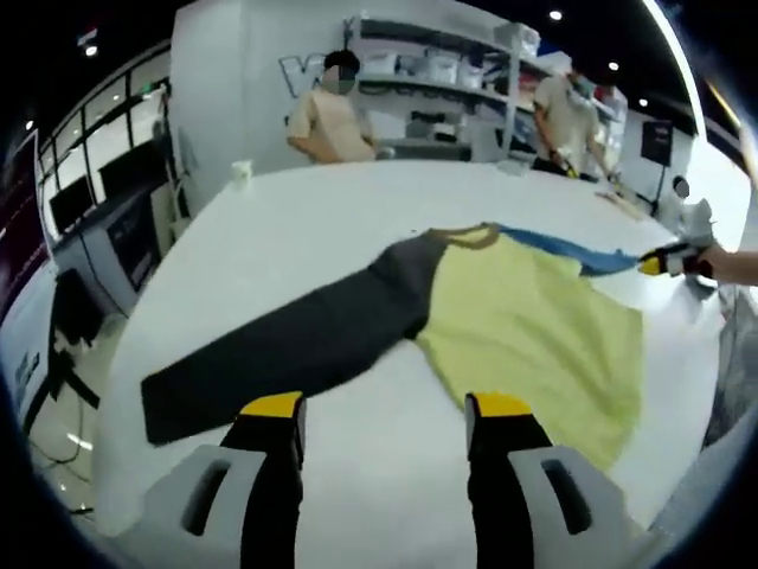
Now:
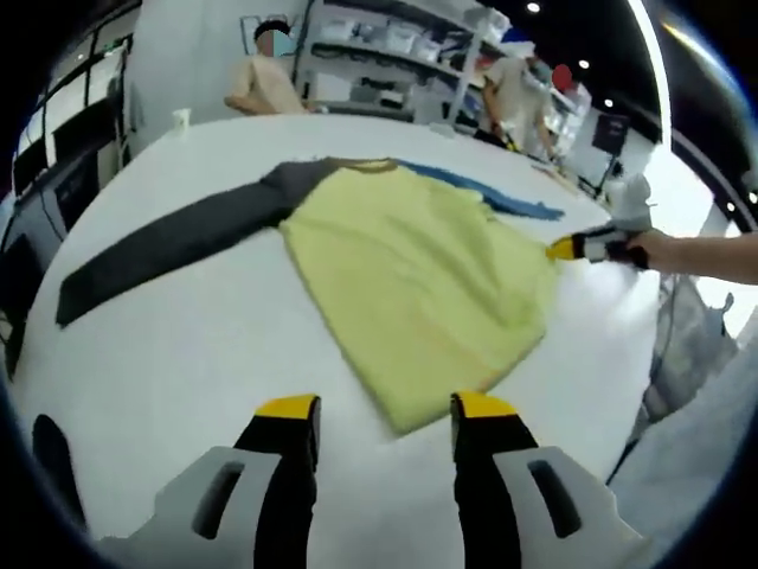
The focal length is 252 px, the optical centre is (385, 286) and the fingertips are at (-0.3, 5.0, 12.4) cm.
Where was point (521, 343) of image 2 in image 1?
[625, 429]
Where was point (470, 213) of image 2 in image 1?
[575, 291]
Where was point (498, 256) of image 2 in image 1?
[604, 340]
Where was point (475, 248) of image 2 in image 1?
[586, 336]
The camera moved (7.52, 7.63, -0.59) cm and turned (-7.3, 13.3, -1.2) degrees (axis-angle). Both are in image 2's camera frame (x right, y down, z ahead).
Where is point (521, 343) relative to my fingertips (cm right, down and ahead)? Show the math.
In image 1: (625, 429)
Lens distortion: too large to triangulate
Depth ~ 20.5 cm
Right of the camera ~ 12.6 cm
Down from the camera ~ 5.3 cm
From the fingertips = (right, down, depth) - fingertips = (12.6, 5.3, 20.5) - (-0.3, 5.0, 12.4) = (12.9, 0.3, 8.1) cm
Would the fingertips close on that exact spot? no
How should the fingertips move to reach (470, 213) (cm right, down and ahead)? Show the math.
In image 1: (575, 291)
Lens distortion: too large to triangulate
Depth ~ 31.6 cm
Right of the camera ~ 11.5 cm
Down from the camera ~ -9.7 cm
From the fingertips = (right, down, depth) - fingertips = (11.5, -9.7, 31.6) - (-0.3, 5.0, 12.4) = (11.8, -14.7, 19.2) cm
Would the fingertips close on that exact spot? no
